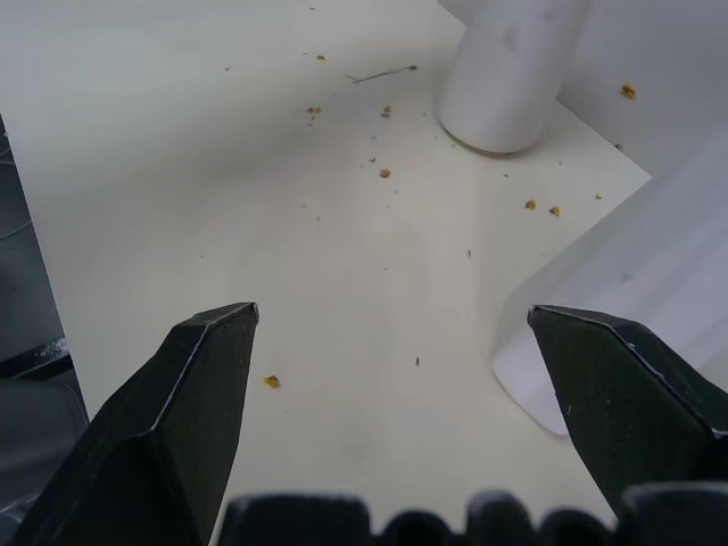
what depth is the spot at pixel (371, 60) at It's roughly 0.389 m from the lens.
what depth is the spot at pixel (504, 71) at It's roughly 0.281 m from the lens.
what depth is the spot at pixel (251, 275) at It's roughly 0.251 m from the lens.
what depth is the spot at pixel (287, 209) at It's roughly 0.282 m from the lens.
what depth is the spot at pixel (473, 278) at It's roughly 0.274 m from the lens.
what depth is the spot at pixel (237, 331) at It's roughly 0.092 m from the lens.
